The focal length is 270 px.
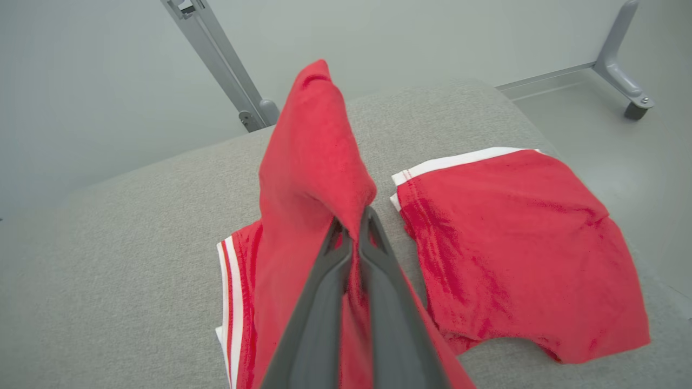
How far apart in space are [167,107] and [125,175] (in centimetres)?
30.0

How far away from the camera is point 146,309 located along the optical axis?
0.890ft

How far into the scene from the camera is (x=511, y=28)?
0.64 meters

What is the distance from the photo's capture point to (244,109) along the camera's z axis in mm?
705

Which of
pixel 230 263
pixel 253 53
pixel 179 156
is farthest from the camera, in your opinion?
pixel 253 53

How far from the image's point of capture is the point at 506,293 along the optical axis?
0.605 ft

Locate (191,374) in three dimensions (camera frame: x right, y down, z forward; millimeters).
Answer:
(-135, 161, 229)

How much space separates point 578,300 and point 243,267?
0.28 metres

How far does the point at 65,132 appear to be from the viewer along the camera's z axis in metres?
0.66

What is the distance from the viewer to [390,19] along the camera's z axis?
589 mm

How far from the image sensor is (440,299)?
0.19 meters

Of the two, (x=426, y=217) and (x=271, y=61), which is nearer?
(x=426, y=217)

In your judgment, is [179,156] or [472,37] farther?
[472,37]

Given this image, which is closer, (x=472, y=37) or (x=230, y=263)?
(x=230, y=263)

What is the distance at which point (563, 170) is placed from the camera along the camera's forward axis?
226 mm

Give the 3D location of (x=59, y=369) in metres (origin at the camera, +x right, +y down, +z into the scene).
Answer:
(-0.296, 0.184, 0.256)

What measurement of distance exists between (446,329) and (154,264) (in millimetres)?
313

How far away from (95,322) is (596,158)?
1056mm

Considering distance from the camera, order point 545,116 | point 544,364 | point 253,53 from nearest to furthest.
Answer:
point 544,364 < point 253,53 < point 545,116

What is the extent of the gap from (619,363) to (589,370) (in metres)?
0.02

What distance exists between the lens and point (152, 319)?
0.26 m

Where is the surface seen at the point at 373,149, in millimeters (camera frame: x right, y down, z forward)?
(37, -53, 334)

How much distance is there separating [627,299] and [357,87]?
66.4 cm
